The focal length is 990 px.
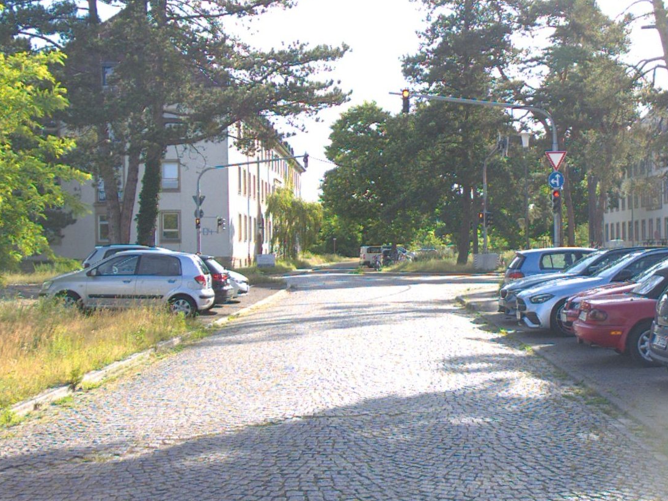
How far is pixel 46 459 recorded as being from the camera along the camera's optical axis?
25.6 ft

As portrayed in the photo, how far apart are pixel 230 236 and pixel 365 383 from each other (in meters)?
60.6

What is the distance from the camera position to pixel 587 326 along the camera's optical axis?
12.9m

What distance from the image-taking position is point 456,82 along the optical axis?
64.3 m

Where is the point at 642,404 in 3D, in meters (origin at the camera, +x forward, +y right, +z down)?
(9.77, 3.12, 1.48)

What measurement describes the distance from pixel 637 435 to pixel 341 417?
266 centimetres

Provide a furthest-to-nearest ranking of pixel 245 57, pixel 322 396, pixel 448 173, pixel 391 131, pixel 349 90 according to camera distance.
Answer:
pixel 391 131 → pixel 448 173 → pixel 245 57 → pixel 349 90 → pixel 322 396

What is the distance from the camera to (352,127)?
79988mm

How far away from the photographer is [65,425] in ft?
31.1

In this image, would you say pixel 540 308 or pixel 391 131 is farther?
pixel 391 131

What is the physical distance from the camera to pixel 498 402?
1000cm

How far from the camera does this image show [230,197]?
235 ft

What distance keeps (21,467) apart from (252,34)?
127ft

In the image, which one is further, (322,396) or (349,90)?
(349,90)

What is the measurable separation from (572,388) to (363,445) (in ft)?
14.2

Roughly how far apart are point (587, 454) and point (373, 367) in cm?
553

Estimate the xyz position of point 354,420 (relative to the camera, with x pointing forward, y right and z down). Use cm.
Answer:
(876, 18, 143)

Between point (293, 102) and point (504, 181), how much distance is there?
22.6m

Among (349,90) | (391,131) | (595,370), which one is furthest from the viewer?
(391,131)

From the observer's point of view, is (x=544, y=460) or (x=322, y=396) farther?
(x=322, y=396)

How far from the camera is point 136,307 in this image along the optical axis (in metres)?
19.6

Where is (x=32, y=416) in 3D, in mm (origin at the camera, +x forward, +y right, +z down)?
(10168, -3006, 1579)

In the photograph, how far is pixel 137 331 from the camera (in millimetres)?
15984
